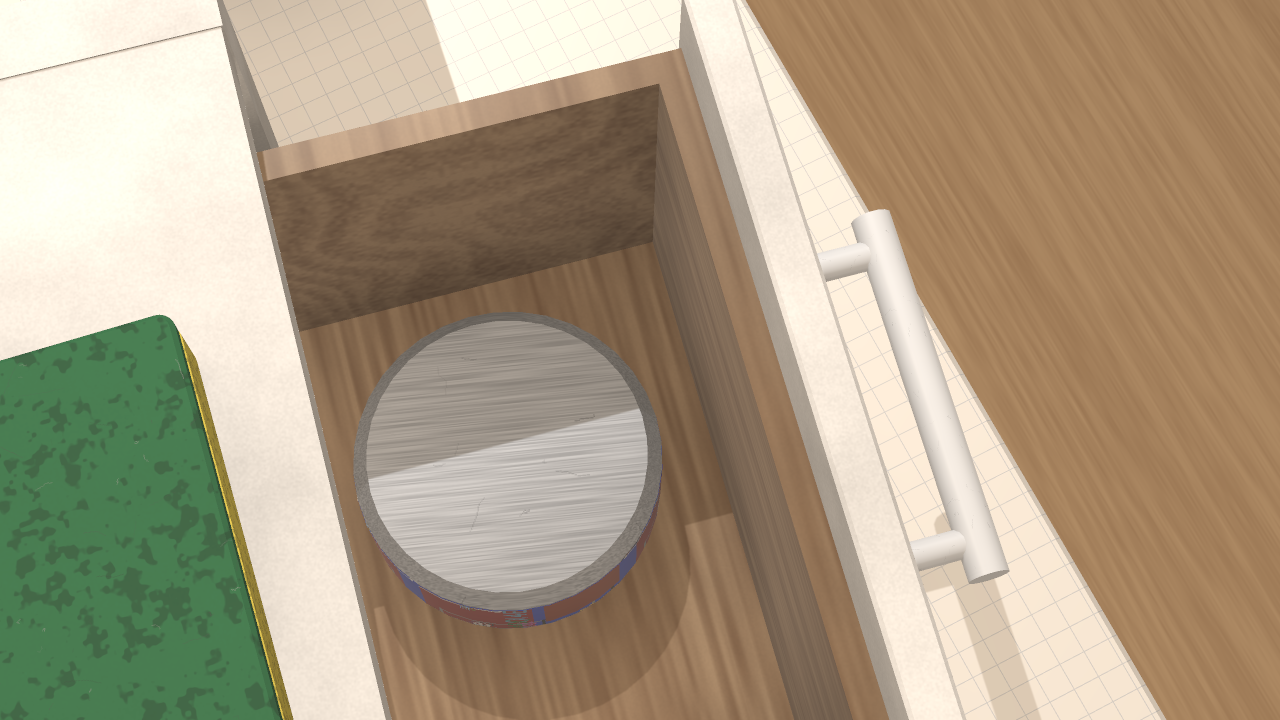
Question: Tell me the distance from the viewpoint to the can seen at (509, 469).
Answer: I'd estimate 57.7 centimetres.

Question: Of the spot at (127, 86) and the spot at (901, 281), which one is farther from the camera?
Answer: I'd go with the spot at (901, 281).

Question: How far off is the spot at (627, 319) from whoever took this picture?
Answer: 62.7 centimetres.

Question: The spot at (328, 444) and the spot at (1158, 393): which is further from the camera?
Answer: The spot at (1158, 393) is more distant.

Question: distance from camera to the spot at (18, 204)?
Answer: The spot at (18, 204) sits about 46.8 centimetres away.

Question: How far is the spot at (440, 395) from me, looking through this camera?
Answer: Maybe 58.3 centimetres.

